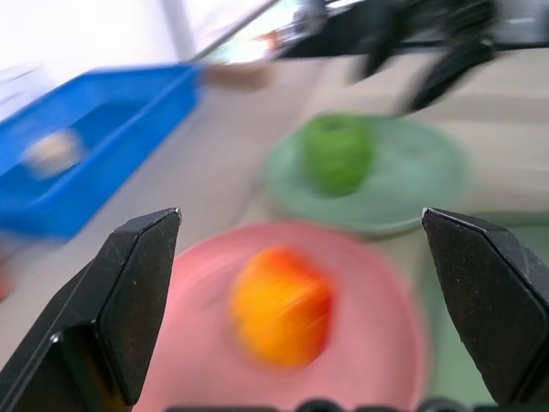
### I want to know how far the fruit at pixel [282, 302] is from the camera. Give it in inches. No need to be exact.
8 in

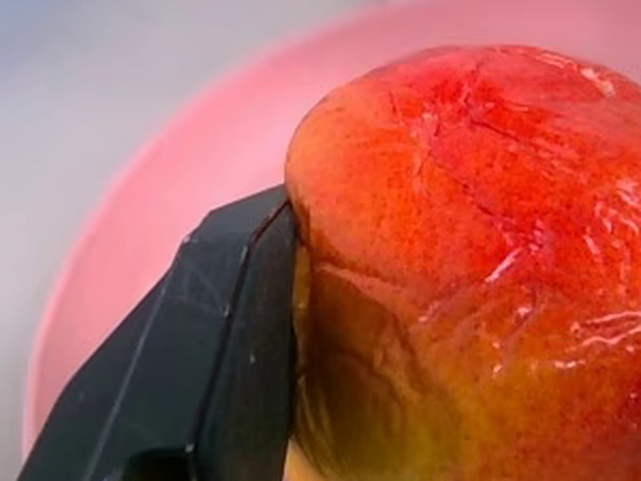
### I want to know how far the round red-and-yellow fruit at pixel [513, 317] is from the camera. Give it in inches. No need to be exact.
3 in

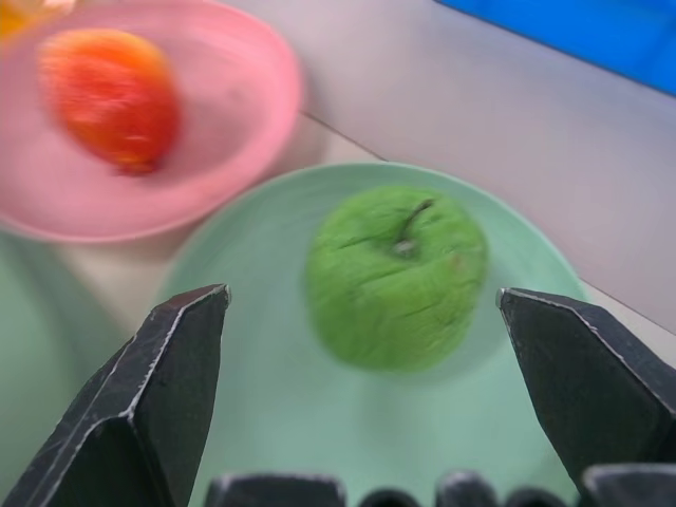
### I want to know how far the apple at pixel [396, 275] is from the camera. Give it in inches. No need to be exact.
6 in

